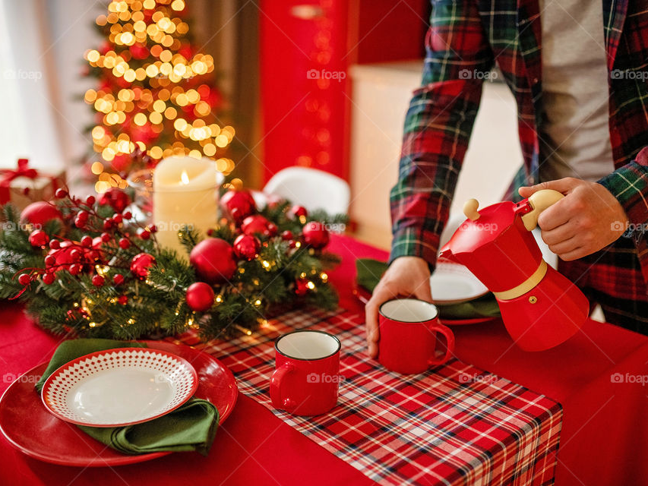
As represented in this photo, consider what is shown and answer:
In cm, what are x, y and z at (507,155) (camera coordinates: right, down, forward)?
(90, -43, 302)

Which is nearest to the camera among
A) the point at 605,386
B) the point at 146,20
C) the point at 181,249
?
the point at 605,386

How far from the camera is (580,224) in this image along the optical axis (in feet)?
2.82

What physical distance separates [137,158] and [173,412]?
0.69 meters

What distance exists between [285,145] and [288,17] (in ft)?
2.45

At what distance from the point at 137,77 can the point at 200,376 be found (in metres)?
2.43

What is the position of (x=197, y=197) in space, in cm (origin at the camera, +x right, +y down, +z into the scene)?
(-23, -8, 112)

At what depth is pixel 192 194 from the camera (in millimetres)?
1110

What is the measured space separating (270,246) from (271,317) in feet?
0.42

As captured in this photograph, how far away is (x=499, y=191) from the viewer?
310 centimetres

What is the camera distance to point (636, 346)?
3.29 ft

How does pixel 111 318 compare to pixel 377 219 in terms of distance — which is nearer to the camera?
pixel 111 318

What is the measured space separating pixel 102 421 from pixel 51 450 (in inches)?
2.8

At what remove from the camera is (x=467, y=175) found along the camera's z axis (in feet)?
10.6

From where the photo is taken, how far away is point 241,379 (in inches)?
35.2

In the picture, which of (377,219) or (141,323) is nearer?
(141,323)

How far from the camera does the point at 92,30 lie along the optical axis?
3233 millimetres

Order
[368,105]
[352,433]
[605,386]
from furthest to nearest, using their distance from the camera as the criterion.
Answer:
[368,105], [605,386], [352,433]

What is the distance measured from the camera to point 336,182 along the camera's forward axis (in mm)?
2019

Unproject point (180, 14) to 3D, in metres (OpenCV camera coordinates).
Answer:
(-0.71, -1.13, 3.04)

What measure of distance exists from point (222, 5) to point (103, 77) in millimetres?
887

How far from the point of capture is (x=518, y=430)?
2.56ft

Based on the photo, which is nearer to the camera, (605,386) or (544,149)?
(605,386)
